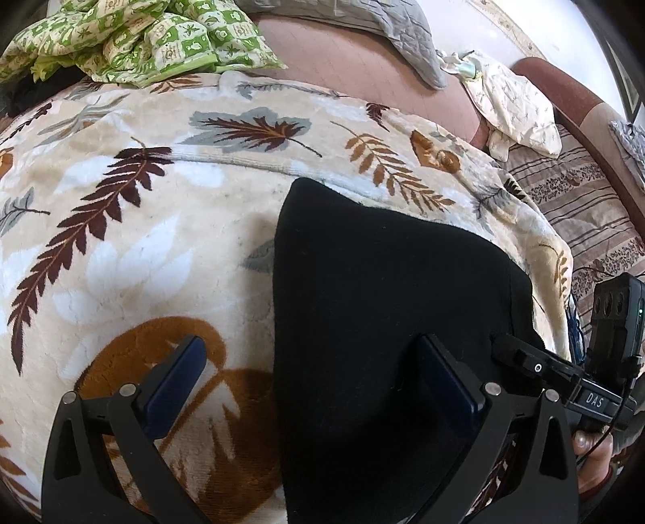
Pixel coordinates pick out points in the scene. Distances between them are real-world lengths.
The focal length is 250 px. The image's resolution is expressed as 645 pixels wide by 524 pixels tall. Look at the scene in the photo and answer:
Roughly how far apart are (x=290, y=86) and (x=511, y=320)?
1.471 ft

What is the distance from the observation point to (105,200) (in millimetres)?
135

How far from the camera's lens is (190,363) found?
94 millimetres

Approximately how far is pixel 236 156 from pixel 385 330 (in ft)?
0.611

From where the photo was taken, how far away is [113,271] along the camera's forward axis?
11.5cm

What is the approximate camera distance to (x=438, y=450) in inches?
3.62

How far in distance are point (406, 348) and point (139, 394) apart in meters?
0.120

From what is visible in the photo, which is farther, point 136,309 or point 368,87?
point 368,87

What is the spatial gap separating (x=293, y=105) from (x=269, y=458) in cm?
38.5

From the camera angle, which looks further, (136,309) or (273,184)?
(273,184)

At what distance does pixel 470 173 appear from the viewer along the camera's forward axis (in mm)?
377

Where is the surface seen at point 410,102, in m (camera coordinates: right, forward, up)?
(0.240, 0.470, 0.387)

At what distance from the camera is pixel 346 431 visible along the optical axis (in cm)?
9.5

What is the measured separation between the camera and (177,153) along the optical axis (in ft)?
0.591

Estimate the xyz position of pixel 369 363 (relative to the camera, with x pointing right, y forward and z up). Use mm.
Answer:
(28, 109, -47)

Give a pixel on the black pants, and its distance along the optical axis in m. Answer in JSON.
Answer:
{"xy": [383, 314], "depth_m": 0.120}

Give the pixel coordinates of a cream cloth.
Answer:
[512,105]

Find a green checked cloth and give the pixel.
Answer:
(133,36)

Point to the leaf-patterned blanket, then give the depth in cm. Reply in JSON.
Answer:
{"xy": [141, 242], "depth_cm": 13.2}

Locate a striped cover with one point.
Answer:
[585, 209]

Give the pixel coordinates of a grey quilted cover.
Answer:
(386,28)

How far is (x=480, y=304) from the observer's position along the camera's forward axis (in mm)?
135

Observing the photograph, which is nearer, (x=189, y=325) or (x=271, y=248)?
(x=189, y=325)
